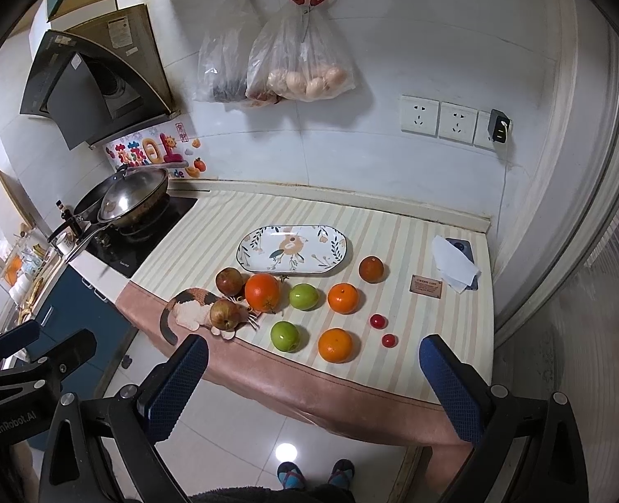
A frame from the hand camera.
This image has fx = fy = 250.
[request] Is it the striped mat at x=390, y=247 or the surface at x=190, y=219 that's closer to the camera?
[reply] When the striped mat at x=390, y=247 and the surface at x=190, y=219 are compared by distance to the camera, the closer is the striped mat at x=390, y=247.
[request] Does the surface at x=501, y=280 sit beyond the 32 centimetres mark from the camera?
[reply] yes
